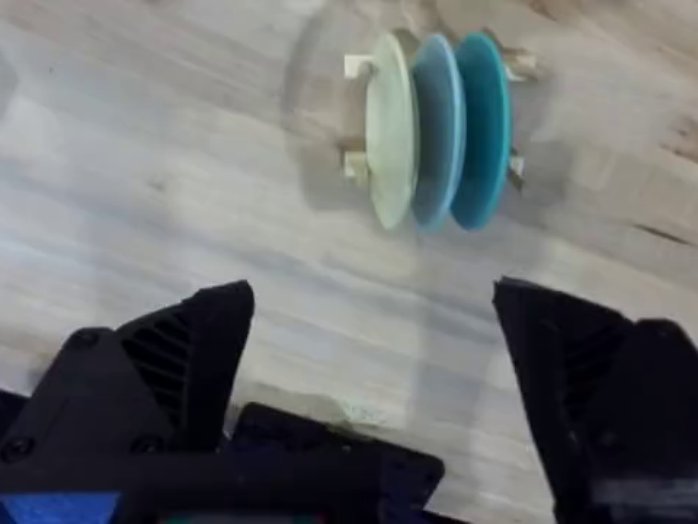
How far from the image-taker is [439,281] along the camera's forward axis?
0.431m

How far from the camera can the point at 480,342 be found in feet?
1.492

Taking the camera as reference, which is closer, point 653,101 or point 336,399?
point 653,101

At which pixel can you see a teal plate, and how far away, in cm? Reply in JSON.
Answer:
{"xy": [483, 128], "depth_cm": 27.0}

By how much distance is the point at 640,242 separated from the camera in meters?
0.410

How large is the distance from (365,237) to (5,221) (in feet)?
0.910

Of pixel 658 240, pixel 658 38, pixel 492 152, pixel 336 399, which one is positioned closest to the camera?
pixel 492 152

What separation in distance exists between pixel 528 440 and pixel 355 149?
1.057ft

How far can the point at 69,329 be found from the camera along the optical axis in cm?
45.9

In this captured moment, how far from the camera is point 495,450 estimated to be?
1.662 ft

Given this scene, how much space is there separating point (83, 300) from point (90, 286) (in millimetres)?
16

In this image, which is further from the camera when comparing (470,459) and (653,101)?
(470,459)

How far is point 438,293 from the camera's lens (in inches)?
17.14

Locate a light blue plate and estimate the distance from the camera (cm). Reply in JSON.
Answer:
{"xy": [436, 128], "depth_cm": 27.5}

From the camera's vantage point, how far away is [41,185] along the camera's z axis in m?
0.405

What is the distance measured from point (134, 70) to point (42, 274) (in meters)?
0.186

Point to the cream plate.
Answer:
(393, 133)

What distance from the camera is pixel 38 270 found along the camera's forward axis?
43.6 cm

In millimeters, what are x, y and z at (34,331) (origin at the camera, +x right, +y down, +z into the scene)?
(-266, 58, 461)

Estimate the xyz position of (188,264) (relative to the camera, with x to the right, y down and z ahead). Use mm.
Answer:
(-128, 2, 430)
